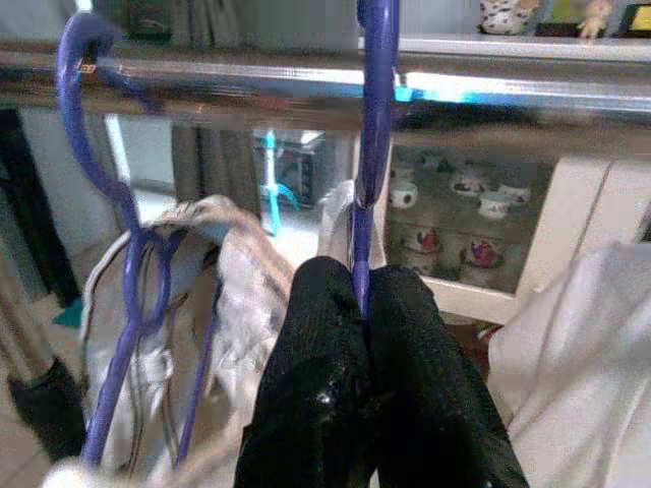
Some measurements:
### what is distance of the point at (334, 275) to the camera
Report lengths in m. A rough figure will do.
About 0.08 meters.

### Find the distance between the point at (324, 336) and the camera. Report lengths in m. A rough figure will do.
0.07 meters, roughly.

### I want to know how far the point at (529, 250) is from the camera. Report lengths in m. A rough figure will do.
I'd estimate 0.70 meters.

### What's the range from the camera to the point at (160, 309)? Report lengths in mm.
224 millimeters from the camera.

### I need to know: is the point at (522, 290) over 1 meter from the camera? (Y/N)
N

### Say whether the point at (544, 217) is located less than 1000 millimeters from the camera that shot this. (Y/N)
Y

